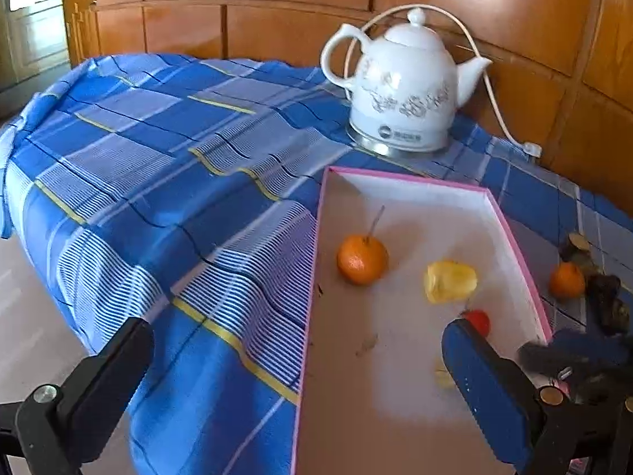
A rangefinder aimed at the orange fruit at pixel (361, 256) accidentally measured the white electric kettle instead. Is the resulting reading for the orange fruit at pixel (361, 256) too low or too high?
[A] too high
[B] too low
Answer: [A] too high
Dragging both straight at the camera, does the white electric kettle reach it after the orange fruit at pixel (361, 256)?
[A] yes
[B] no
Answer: [A] yes
